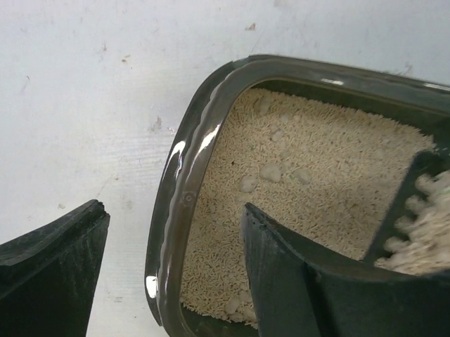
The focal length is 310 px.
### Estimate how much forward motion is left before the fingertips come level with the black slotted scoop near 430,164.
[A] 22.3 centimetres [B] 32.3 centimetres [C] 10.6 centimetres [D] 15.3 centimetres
C

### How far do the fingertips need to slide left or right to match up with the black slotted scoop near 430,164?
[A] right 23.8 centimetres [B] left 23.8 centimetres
A

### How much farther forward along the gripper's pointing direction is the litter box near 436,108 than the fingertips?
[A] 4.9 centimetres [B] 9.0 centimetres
B

